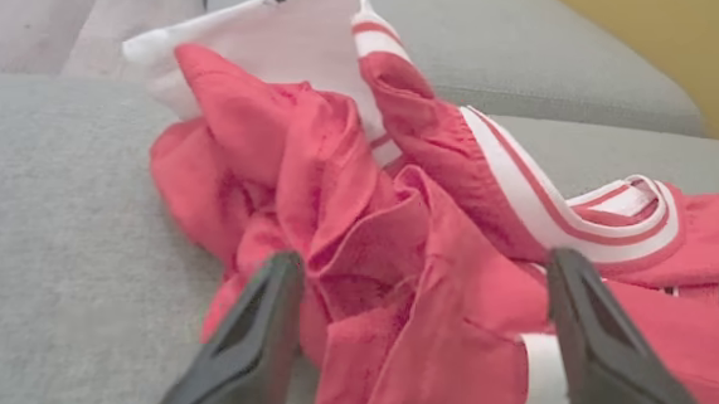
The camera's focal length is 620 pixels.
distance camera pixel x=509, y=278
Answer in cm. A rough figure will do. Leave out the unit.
20
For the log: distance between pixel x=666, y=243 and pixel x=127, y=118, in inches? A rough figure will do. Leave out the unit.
11
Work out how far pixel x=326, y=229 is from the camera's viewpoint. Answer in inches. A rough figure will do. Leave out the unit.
7
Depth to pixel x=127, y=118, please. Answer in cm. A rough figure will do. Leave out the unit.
33
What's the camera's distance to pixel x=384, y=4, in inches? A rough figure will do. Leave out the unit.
27
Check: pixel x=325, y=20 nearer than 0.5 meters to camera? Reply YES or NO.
YES
